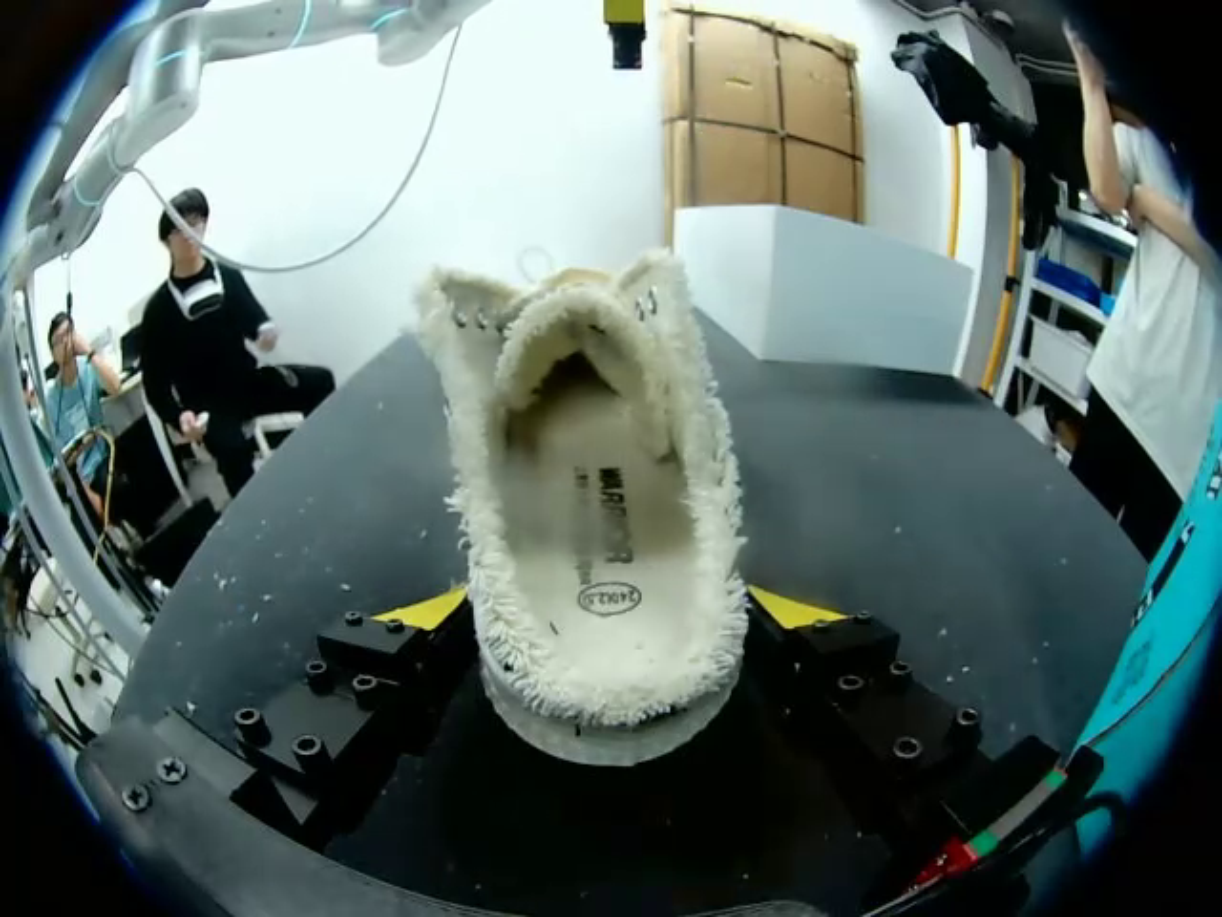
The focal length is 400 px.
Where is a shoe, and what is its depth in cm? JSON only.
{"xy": [596, 497], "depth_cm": 14.4}
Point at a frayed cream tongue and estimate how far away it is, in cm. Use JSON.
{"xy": [583, 319], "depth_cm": 12.7}
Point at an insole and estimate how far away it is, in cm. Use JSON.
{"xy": [600, 539], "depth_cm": 12.9}
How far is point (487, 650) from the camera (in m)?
0.073
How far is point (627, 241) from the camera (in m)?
1.332
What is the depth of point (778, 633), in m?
0.080
